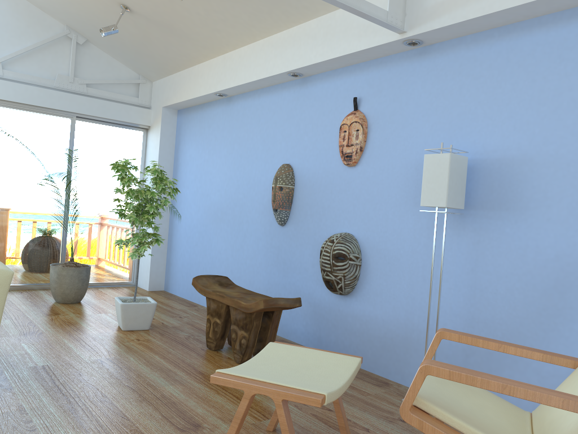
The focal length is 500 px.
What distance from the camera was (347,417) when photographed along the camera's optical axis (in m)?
2.64

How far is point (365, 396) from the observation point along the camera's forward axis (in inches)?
117

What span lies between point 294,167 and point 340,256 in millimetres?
1043

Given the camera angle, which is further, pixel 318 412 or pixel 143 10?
pixel 143 10

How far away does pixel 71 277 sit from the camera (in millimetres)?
4845

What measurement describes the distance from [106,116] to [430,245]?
429 centimetres

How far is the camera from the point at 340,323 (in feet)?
12.2

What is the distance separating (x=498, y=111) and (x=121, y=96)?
180 inches

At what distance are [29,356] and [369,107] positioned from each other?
112 inches

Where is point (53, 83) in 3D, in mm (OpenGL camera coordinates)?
(-2601, 1471, -5538)

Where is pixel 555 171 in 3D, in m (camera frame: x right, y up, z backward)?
(1.37, 0.23, -2.57)

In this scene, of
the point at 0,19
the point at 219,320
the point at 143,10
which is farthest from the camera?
the point at 0,19

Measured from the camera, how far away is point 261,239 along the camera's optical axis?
4.57 meters

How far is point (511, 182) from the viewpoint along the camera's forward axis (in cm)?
275

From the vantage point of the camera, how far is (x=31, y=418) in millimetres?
2339

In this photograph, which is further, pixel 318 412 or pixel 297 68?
pixel 297 68

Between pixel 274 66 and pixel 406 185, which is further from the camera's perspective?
pixel 274 66

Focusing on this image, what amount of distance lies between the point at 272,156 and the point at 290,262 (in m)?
0.99

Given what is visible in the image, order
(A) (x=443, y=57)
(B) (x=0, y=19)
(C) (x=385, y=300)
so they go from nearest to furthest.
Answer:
1. (A) (x=443, y=57)
2. (C) (x=385, y=300)
3. (B) (x=0, y=19)

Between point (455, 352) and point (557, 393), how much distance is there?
1512mm

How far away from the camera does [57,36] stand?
18.1 feet

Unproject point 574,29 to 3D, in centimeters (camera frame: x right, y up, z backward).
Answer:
(145, 95, -253)

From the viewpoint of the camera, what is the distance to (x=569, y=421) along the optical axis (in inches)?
64.2
